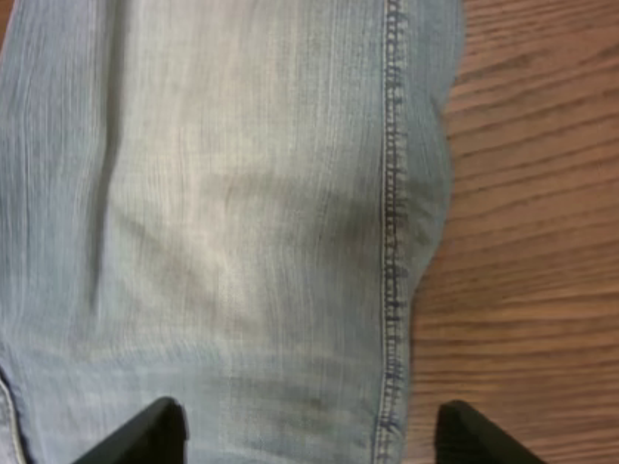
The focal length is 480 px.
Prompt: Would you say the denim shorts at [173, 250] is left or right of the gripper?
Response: Left, I think.

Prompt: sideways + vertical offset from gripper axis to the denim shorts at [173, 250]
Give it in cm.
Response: You'd move 7.6 centimeters to the left and 4.0 centimeters down.

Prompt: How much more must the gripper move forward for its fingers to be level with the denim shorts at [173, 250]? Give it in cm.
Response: Approx. 17.0 centimeters.

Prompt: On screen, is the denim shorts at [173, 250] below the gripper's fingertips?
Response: No.

